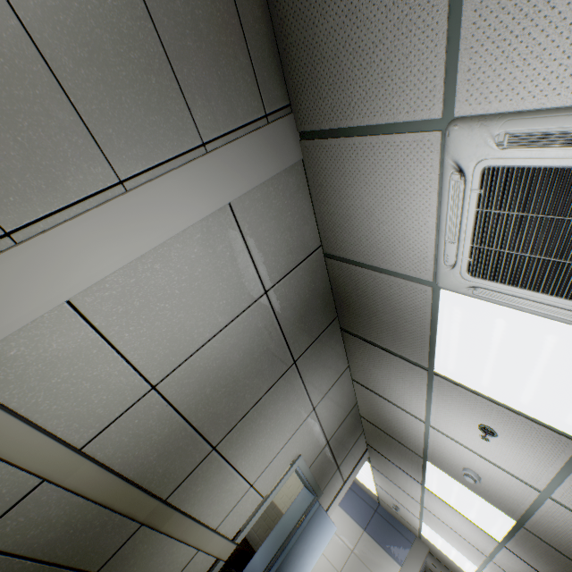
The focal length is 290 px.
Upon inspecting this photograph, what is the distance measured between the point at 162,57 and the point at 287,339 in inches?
82.3

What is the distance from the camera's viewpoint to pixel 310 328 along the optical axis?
282 cm

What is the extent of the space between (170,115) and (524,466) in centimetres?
368

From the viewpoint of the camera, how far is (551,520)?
2.63 m

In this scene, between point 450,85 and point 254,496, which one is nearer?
point 450,85

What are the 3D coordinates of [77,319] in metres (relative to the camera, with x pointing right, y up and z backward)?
(-1.02, -0.16, -1.40)

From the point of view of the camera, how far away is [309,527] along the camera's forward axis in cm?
402

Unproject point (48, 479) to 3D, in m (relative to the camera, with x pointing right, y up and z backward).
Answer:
(-1.23, -1.00, -1.48)

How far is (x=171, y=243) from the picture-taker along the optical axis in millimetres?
1614

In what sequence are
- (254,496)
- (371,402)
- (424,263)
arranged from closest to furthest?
(424,263) → (254,496) → (371,402)

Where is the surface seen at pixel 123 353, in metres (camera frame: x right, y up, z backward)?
(-0.91, -0.38, -1.61)

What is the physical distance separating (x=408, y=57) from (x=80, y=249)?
172 centimetres

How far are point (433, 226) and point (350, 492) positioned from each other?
823cm

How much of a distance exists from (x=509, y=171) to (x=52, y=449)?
2.53 m

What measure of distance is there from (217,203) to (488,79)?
138 cm

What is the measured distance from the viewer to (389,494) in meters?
5.99

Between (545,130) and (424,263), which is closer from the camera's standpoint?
(545,130)

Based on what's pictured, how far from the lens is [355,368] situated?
354 cm

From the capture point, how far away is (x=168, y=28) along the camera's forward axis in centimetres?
131

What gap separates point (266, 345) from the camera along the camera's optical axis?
2.44 meters

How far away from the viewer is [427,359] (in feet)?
8.11

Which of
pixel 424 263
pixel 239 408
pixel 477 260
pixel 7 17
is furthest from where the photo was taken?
pixel 239 408

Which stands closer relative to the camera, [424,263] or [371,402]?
[424,263]
